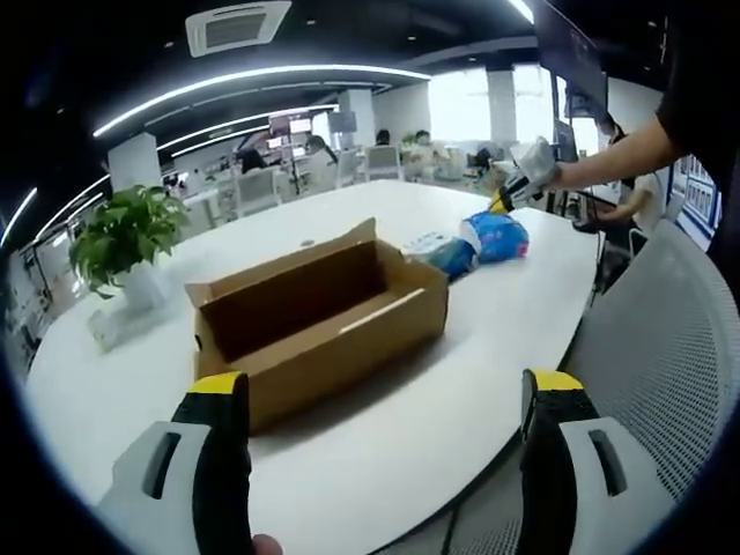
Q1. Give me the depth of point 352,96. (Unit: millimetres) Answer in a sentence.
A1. Looking through the camera, point 352,96 is about 5456 millimetres away.

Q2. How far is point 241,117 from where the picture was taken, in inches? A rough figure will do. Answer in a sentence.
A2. Seen from the camera, point 241,117 lies at a depth of 183 inches.

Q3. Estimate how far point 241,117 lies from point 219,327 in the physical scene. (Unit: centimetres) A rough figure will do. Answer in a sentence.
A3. The vector from point 219,327 to point 241,117 has a length of 676 centimetres.

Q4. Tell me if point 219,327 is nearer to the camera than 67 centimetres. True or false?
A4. true

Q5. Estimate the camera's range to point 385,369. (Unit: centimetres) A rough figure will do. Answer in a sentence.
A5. Seen from the camera, point 385,369 lies at a depth of 27 centimetres.

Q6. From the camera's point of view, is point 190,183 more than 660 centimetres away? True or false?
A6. false

